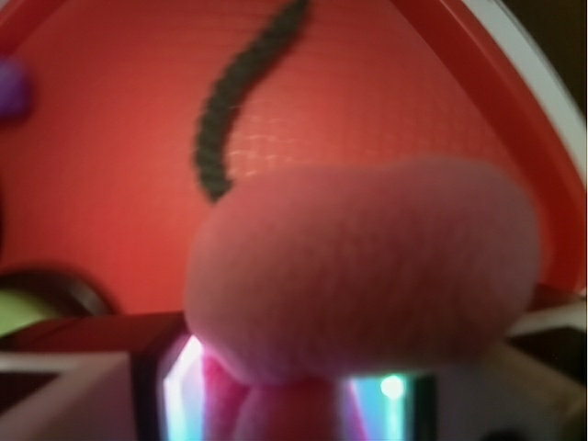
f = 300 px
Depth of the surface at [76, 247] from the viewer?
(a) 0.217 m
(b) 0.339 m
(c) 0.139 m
c
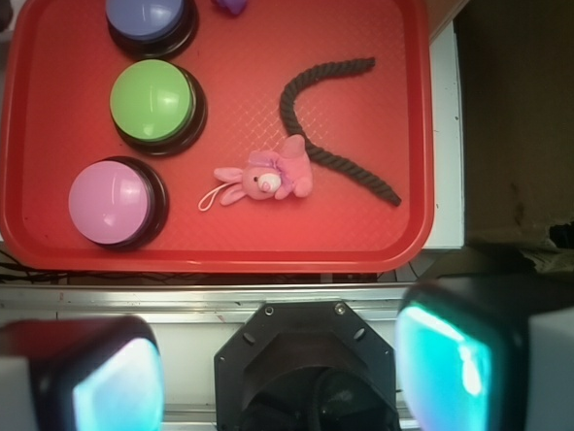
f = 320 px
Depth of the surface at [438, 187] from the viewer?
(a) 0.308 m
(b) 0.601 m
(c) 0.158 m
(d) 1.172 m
a
